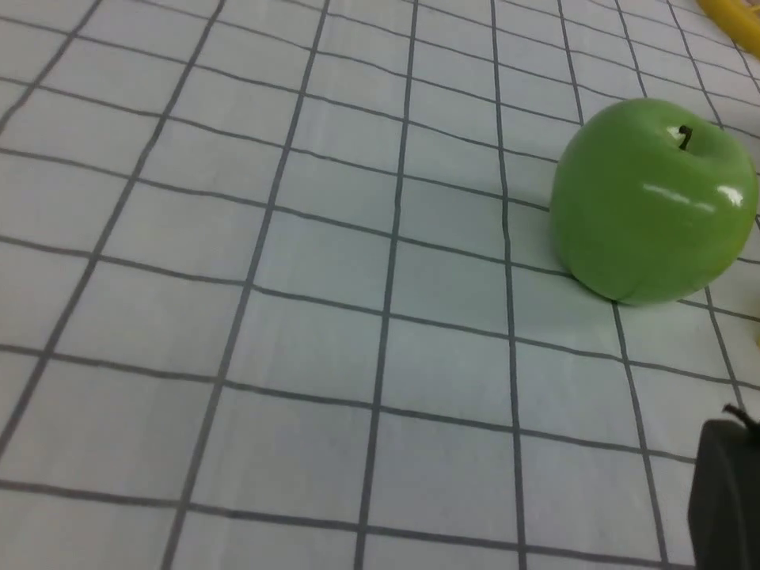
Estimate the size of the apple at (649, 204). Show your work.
Real size ≈ 7.7 cm
Opposite edges: (601, 295), (697, 117)
Apparent size = √((697 − 601)² + (295 − 117)²) = 202 px
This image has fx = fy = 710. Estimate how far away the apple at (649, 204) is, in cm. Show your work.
Distance from the camera = focal length × real size / apparent size = 710 × 7.7 / 202 = 27.1 cm
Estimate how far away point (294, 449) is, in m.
0.209
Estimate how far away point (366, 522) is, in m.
0.201
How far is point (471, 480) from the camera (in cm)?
22.1
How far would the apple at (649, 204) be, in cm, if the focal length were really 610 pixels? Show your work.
Distance from the camera = focal length × real size / apparent size = 610 × 7.7 / 202 = 23.3 cm
